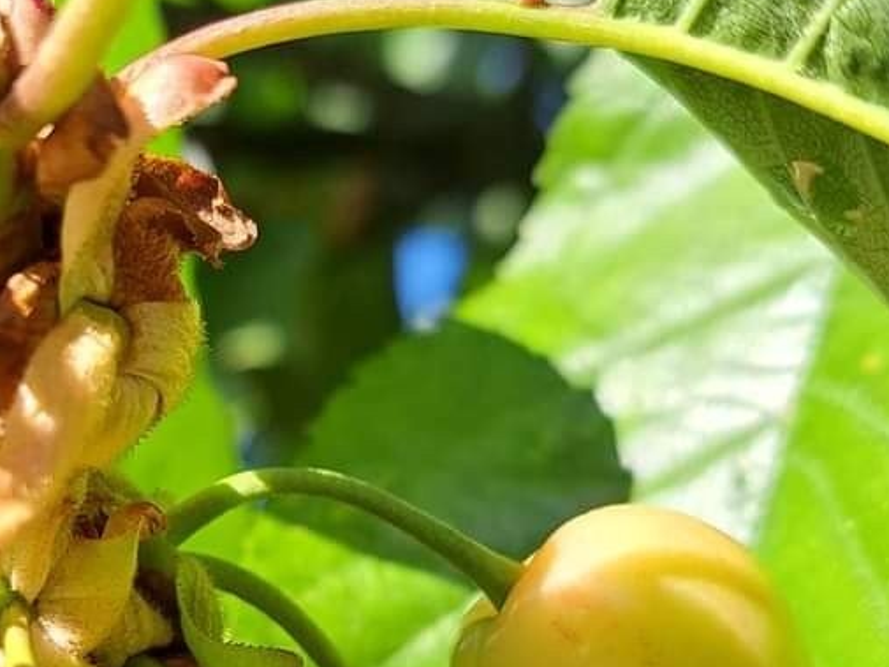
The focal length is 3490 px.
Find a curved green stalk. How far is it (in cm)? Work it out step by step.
Position in the image: (351, 497)
Edges: (178, 498), (521, 562)
Span in pixels = √((521 - 178)² + (562 - 498)²) = 349 px
Physical span ≈ 1.4 cm
Distance from the camera = focal length × physical span / span in pixels = 3490 × 1.4 / 349 = 14.0 cm
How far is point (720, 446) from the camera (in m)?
0.162
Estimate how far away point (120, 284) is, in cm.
12.7
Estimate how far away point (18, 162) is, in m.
0.123
